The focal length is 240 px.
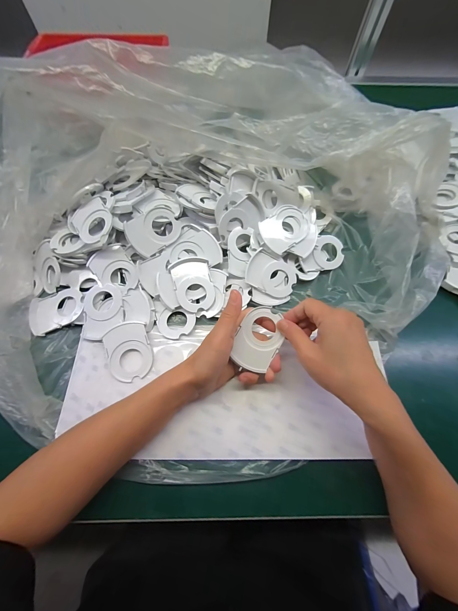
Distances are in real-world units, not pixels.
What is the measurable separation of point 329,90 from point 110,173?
0.35 meters

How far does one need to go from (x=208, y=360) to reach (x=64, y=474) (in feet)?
0.55

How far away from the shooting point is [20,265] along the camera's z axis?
1.096ft

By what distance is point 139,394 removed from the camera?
9.98 inches

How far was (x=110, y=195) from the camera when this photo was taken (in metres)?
0.35

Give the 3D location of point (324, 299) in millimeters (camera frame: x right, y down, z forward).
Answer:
(146, -9, 362)

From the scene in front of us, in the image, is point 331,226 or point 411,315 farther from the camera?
point 331,226

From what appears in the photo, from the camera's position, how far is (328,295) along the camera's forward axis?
0.36m

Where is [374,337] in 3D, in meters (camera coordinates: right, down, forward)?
(0.207, 0.046, 0.336)

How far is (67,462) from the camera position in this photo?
0.22 meters

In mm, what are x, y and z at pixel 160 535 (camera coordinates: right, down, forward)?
(-106, 355, 365)

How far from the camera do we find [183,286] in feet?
1.11

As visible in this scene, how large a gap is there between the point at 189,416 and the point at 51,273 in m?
0.29

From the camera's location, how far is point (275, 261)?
1.174 feet

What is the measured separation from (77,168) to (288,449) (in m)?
0.46

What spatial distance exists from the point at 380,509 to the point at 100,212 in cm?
49.5

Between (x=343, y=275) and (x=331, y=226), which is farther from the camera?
(x=331, y=226)

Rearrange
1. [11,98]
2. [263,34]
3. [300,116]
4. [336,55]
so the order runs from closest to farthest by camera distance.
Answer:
[11,98]
[300,116]
[263,34]
[336,55]

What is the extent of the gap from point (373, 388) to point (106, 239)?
37.4 cm

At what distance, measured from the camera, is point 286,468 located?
0.27 metres

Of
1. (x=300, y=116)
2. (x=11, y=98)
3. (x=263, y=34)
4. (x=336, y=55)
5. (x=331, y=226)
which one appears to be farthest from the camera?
(x=336, y=55)

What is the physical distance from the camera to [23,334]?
12.72 inches

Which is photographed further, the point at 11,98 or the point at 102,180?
the point at 102,180
